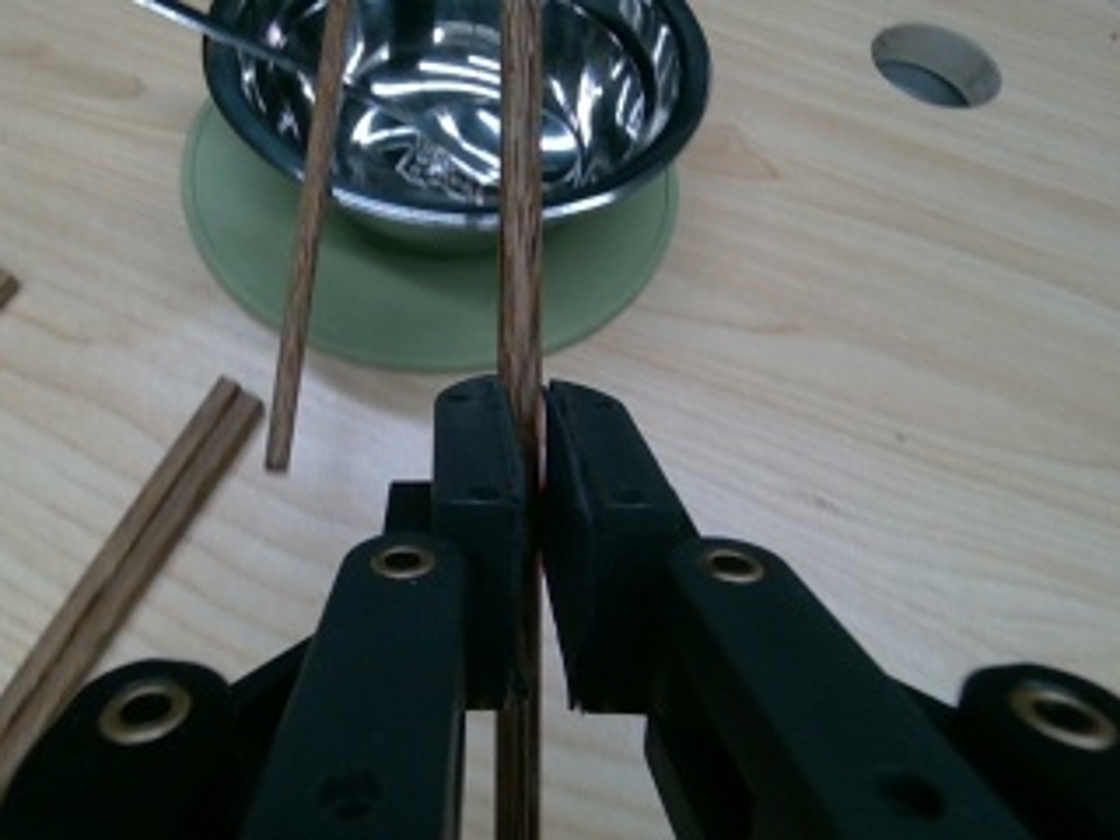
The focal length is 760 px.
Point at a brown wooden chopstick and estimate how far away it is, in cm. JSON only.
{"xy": [236, 407], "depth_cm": 20.1}
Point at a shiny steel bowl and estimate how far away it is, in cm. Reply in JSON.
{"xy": [624, 47], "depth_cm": 23.0}
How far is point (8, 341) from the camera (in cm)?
21.3
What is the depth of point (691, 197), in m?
0.254
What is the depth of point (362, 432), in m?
0.206
